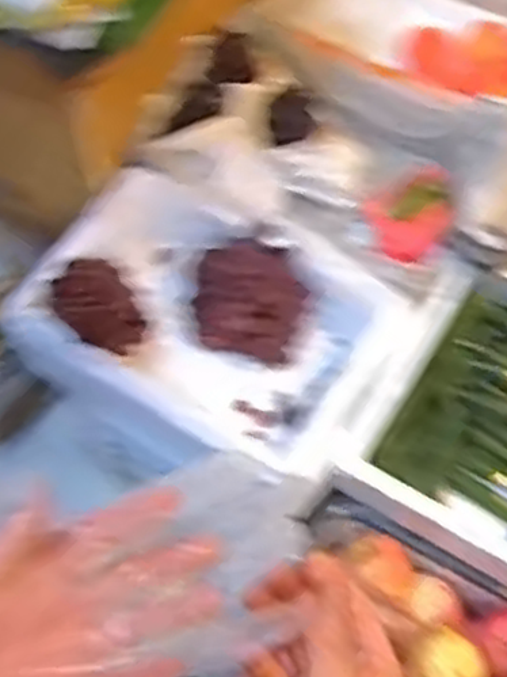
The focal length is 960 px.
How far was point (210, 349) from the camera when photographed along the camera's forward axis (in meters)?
1.48

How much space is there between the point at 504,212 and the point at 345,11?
577 mm

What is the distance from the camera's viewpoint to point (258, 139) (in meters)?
1.58

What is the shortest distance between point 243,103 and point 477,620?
866 millimetres

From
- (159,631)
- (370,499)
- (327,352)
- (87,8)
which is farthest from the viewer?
(327,352)

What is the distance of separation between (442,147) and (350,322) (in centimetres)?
35.9

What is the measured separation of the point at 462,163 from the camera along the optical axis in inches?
62.92

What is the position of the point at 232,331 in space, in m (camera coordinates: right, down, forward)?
(-0.032, -0.010, 1.437)

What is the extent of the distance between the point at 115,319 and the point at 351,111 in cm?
53.8

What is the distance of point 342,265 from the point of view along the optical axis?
1.46 meters

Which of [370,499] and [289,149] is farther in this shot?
[289,149]

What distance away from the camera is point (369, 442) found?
1320mm

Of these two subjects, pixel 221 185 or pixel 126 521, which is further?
pixel 221 185

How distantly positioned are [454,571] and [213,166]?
73.3 cm

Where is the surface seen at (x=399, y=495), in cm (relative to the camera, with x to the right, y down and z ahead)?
(19.8, 21.5, 133.0)

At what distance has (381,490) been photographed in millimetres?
1340

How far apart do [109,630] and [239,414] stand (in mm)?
1008

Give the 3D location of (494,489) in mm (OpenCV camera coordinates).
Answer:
(332, 208, 1351)

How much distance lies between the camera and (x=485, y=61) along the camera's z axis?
185.4 cm

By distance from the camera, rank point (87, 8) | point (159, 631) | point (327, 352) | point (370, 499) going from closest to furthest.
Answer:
point (159, 631), point (87, 8), point (370, 499), point (327, 352)

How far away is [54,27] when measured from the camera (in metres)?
1.13

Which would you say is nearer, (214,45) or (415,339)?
(415,339)

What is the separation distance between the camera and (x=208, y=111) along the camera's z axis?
63.18 inches
